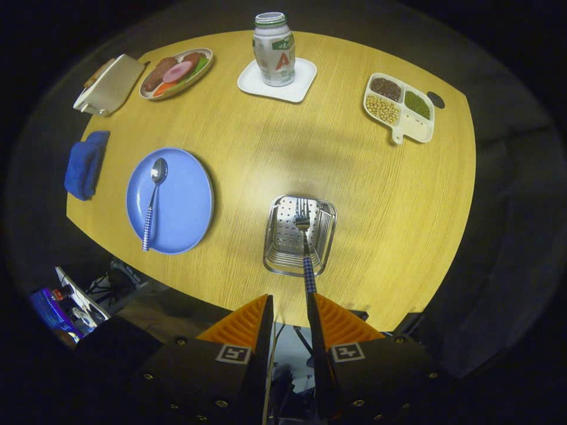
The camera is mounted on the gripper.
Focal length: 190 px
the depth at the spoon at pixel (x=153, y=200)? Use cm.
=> 31 centimetres
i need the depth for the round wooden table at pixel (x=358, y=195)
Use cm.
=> 30 centimetres
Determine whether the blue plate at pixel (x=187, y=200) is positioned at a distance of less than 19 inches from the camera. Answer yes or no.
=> yes
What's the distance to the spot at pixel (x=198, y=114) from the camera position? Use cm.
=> 30 centimetres
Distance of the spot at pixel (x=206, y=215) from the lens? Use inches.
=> 12 inches
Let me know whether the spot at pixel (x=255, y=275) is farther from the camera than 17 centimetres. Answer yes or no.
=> yes
